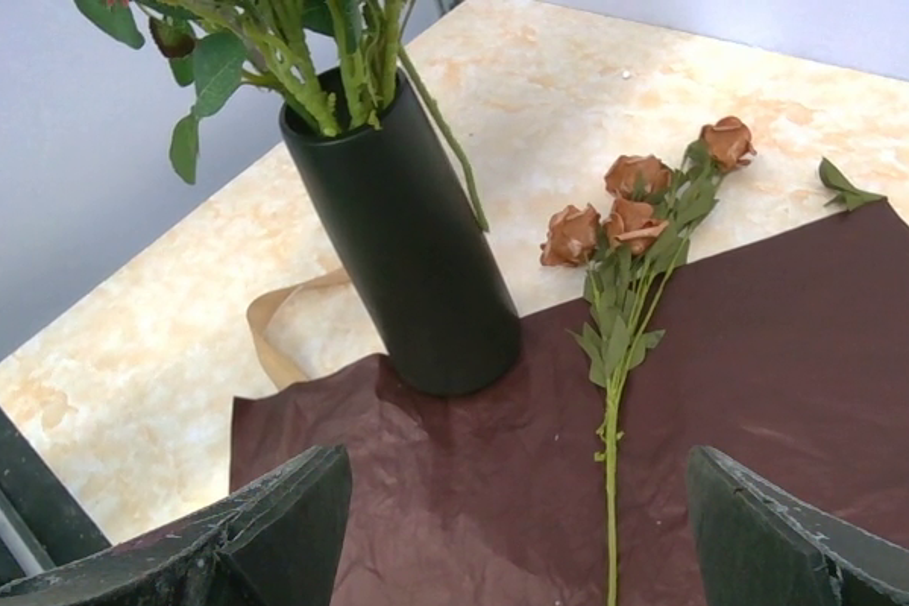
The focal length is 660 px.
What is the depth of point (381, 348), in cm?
51.5
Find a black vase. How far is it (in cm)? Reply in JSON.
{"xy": [380, 178], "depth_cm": 33.4}
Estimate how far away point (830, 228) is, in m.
0.500
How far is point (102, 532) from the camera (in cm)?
46.7
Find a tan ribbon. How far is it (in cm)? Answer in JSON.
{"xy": [281, 368], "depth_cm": 51.9}
